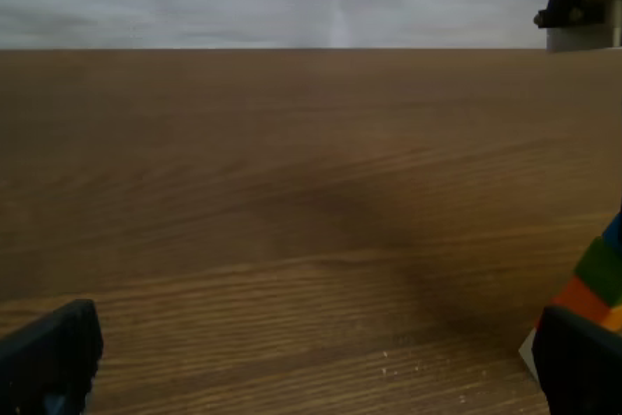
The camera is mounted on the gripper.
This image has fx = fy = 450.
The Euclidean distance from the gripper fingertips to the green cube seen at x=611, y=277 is 20.8 centimeters.
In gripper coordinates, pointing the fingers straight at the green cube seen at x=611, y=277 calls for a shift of 14.8 centimeters right and 8.2 centimeters down.
